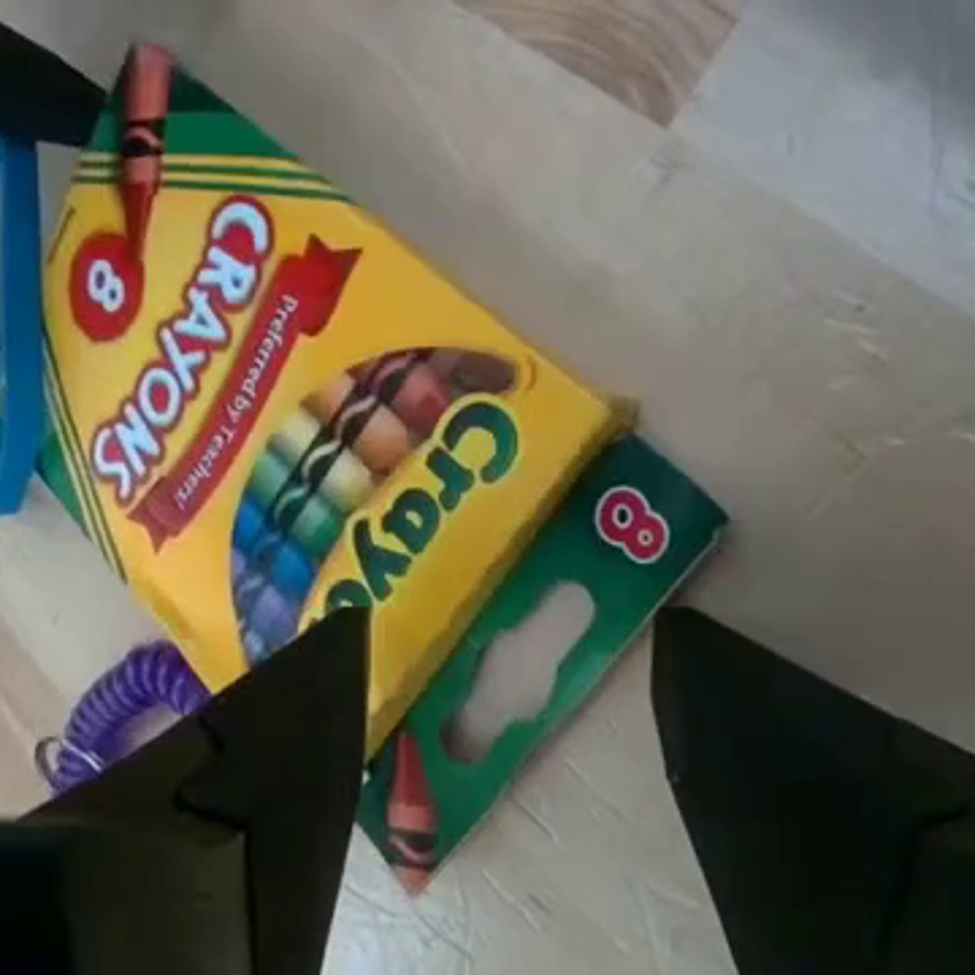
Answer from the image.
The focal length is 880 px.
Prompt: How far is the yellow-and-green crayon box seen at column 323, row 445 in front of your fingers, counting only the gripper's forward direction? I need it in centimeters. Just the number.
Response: 2.0

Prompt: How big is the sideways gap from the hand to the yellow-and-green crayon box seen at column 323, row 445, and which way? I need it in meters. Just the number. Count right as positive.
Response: -0.025

